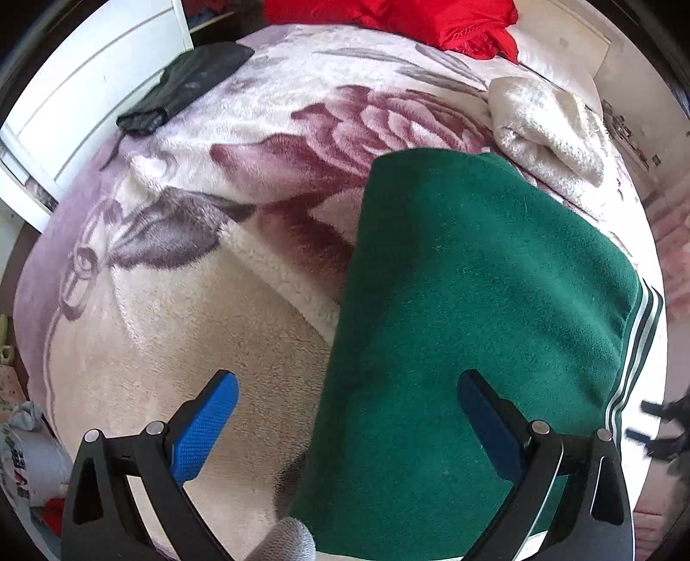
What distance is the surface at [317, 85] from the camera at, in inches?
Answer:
13 in, roughly.
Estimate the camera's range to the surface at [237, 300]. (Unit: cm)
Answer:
Its depth is about 21 cm.
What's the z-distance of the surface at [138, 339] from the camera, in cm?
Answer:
It's 19 cm away.
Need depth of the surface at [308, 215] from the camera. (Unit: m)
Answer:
Close to 0.24 m.
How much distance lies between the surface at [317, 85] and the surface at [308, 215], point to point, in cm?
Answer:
Close to 28 cm.
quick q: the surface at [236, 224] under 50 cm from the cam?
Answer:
yep
